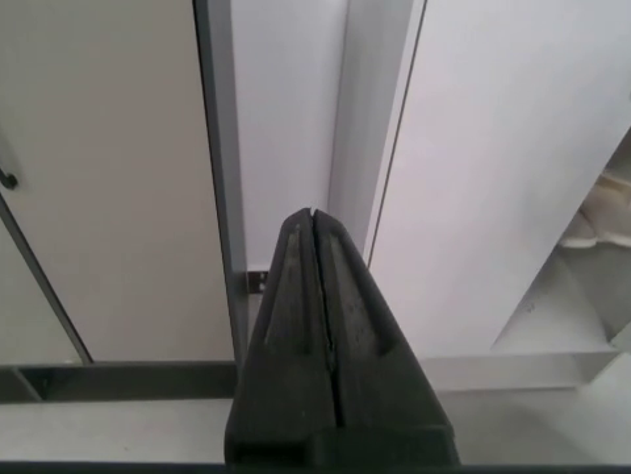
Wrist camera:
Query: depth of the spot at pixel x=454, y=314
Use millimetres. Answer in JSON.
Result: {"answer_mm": 645}
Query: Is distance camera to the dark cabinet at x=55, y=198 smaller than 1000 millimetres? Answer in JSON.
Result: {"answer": true}
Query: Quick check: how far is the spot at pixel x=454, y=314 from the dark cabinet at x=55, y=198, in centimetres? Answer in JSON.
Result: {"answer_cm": 54.2}
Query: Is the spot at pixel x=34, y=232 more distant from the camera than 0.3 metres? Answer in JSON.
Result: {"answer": true}
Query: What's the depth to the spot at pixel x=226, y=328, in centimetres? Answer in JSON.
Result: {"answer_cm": 61.7}
